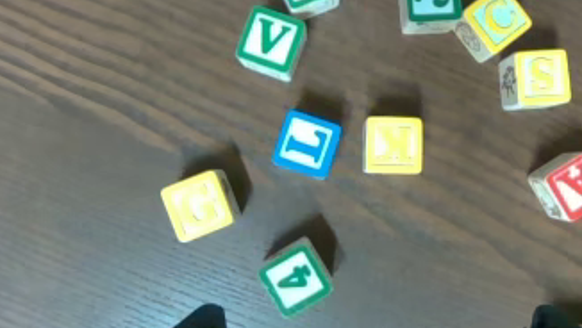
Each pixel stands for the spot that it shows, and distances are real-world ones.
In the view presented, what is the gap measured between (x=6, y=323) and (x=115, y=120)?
5.01 inches

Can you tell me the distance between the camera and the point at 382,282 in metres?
0.337

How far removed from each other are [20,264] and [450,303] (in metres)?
0.245

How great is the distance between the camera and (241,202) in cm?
34.2

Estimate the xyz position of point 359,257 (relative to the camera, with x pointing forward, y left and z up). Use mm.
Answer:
(338, -41, -54)

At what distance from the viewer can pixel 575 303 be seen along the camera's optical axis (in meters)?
0.330

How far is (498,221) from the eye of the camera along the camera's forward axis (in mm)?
333

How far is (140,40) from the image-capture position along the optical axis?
0.346 metres

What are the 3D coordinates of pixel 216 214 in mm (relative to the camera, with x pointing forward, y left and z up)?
(313, 37, -26)

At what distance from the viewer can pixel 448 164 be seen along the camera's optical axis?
0.335 metres

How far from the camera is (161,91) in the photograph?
345 mm

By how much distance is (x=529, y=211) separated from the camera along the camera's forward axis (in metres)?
0.332

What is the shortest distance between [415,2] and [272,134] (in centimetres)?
11.0

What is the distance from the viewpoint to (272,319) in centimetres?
34.1

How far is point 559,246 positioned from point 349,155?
137mm

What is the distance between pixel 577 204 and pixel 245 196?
186mm

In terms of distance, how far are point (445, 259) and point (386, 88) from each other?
4.20 inches

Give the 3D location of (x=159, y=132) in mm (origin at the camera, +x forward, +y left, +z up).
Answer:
(345, 73, 18)
